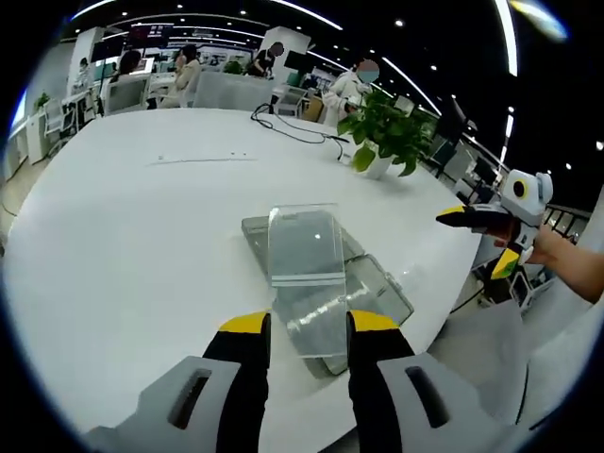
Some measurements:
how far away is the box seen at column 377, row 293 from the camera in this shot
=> About 27 cm
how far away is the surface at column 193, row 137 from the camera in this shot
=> About 49 cm
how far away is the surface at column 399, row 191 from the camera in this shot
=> About 73 cm
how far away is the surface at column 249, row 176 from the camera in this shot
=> About 43 cm
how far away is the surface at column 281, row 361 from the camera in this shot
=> About 18 cm
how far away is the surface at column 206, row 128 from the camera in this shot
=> About 57 cm
